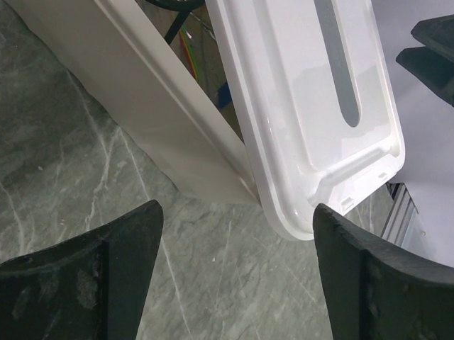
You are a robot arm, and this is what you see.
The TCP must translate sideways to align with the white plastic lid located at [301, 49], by 4.0 cm right.
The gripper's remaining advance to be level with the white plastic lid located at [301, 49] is 11.3 cm.
